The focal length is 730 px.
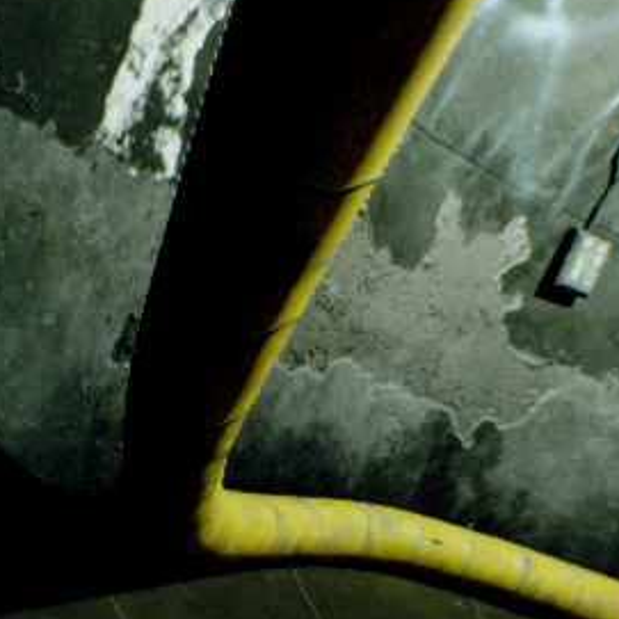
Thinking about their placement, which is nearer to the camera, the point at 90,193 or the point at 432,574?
the point at 90,193

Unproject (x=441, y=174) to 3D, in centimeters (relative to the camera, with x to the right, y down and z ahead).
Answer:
(82, -81, 496)

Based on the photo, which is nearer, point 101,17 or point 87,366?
point 101,17

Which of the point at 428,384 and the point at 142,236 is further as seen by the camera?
the point at 428,384

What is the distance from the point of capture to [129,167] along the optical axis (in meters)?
2.96

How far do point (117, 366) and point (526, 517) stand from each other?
3.88 metres

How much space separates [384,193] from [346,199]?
10.1 feet

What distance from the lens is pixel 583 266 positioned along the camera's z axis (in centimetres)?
544

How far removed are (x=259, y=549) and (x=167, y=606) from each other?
0.73m

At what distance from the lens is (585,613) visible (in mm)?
5419

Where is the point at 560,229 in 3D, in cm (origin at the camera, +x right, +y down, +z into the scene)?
(174, -51, 551)

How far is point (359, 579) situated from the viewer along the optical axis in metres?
4.97

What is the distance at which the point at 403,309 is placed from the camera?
16.9ft

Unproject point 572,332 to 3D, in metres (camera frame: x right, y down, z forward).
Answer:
(1.94, 0.22, 5.71)

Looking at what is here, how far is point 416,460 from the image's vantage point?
5.48 m

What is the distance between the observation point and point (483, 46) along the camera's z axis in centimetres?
459

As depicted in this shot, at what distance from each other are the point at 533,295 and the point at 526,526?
1.83m

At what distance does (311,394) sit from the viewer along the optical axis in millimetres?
4849

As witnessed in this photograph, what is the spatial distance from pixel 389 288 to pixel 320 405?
893 mm

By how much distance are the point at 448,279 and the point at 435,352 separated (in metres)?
0.52

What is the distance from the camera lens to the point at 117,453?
3.56 meters

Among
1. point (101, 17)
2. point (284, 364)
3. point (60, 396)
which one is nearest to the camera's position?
point (101, 17)

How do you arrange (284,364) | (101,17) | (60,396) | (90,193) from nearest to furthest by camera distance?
(101,17) → (90,193) → (60,396) → (284,364)
